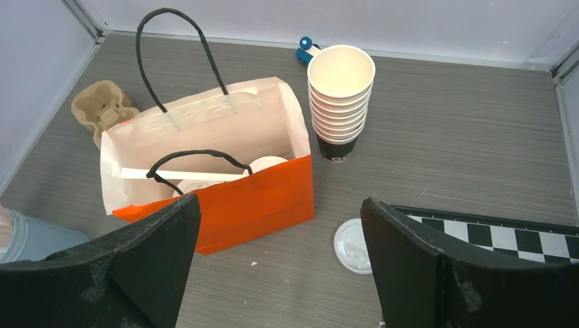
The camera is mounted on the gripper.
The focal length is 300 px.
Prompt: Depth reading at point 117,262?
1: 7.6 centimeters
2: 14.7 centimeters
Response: 1

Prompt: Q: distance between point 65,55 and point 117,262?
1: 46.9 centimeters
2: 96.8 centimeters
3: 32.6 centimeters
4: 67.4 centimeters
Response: 2

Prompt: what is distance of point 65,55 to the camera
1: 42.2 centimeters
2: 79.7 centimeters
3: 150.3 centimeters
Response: 2

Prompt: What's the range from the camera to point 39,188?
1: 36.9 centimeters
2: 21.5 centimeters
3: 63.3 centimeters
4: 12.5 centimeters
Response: 3

